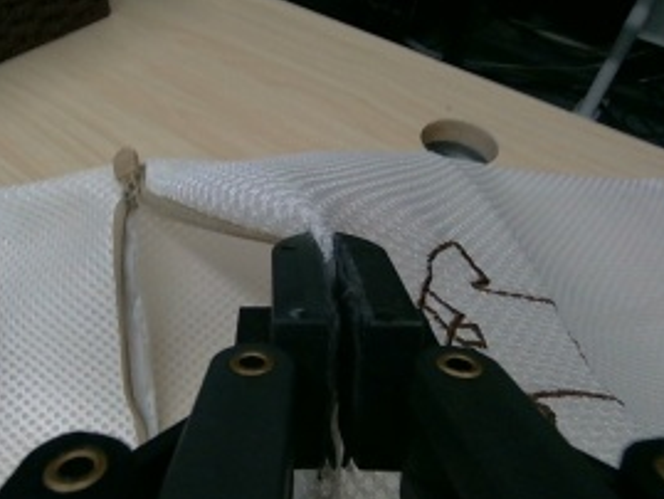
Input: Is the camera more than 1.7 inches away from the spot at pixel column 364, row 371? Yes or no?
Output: Yes
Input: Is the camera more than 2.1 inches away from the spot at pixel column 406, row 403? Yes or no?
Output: Yes
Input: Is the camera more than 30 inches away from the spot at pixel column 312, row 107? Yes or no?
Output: No
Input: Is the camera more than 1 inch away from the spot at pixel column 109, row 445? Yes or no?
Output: Yes
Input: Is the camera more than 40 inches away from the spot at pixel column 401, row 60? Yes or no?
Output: No
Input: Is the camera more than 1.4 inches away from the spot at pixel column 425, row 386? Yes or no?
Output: Yes
